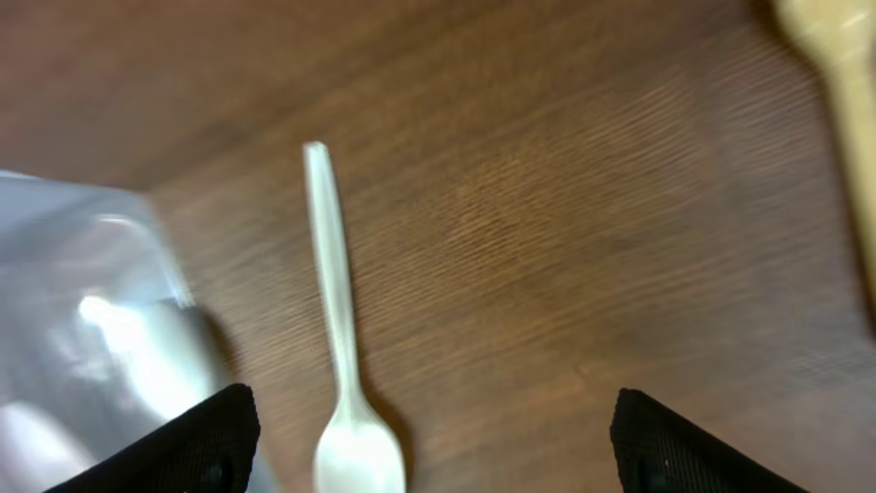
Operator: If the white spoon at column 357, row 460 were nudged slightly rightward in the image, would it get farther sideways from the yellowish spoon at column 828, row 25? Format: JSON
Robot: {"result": "no"}
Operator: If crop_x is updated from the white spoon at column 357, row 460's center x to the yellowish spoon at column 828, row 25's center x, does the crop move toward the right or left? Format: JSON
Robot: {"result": "right"}
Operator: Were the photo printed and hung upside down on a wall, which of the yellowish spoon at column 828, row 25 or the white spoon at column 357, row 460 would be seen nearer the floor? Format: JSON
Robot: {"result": "the yellowish spoon"}
